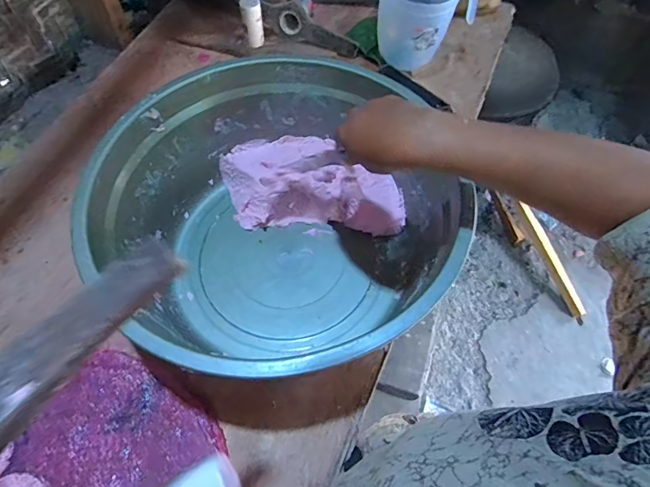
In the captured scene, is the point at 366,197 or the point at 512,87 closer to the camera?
the point at 366,197

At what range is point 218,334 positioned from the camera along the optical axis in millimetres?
559

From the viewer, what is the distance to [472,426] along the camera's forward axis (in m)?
0.33

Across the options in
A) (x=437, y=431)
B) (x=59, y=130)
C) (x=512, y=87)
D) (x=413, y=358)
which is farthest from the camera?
(x=512, y=87)

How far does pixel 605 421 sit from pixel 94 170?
1.660 ft

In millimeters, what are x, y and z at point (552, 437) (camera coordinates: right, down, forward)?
(142, 122, 273)

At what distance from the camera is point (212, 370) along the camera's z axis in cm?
37.0

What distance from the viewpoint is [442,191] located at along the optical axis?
0.51 metres

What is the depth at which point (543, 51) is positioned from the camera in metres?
1.52

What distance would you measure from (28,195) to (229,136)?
0.33m

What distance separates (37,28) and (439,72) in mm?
765

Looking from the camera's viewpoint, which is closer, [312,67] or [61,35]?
[312,67]

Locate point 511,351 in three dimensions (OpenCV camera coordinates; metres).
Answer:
(0.641, 0.371, 1.503)

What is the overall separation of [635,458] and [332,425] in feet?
1.12

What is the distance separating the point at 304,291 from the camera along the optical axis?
59.5 cm

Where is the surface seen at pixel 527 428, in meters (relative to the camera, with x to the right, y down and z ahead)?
(0.135, 0.124, 0.290)

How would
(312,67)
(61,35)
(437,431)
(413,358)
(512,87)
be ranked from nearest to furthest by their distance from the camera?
(437,431) < (312,67) < (61,35) < (413,358) < (512,87)

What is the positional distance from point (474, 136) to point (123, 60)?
2.348 feet

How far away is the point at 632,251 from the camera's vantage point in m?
0.33

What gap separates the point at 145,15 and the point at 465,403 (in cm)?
140.7

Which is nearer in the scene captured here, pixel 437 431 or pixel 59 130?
pixel 437 431

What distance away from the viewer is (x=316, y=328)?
0.57m

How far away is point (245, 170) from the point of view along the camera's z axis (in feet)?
2.12
